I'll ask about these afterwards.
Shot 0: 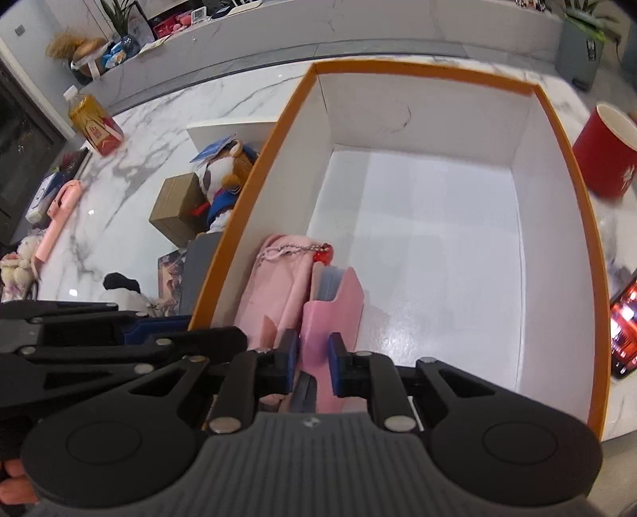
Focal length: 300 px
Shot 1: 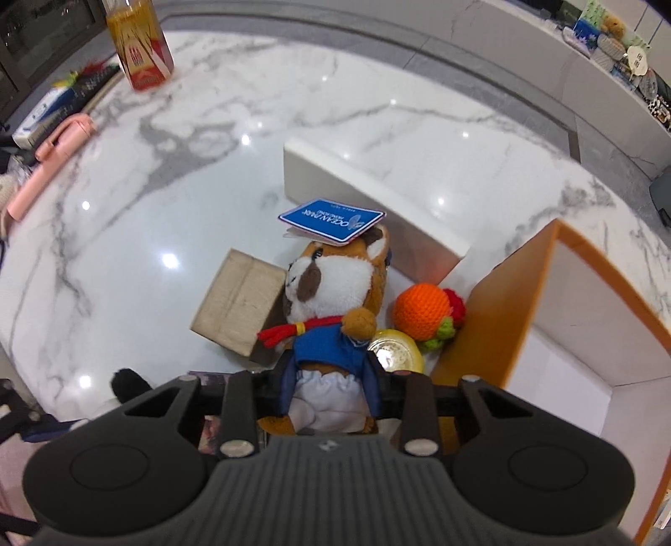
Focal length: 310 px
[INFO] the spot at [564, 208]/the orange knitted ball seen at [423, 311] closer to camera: orange knitted ball seen at [423, 311]
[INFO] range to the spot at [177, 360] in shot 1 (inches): 8.6
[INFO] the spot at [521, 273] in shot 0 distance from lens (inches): 8.0
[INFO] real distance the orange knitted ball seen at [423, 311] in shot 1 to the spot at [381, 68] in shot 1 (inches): 14.9
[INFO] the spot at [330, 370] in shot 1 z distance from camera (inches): 4.9
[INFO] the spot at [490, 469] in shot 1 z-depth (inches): 1.9
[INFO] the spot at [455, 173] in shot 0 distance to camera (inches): 10.3
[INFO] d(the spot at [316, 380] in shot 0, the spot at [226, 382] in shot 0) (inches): 2.4
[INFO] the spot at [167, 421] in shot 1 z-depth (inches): 2.4
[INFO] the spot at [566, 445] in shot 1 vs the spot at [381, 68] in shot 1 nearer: spot at [566, 445] in shot 1
